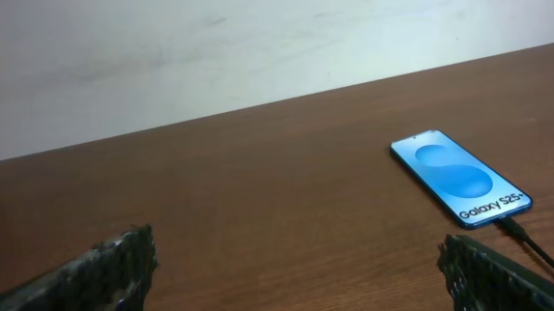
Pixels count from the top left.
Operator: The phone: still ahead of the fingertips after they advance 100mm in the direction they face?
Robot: yes
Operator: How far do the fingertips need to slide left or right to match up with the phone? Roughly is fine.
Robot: That's 177mm right.
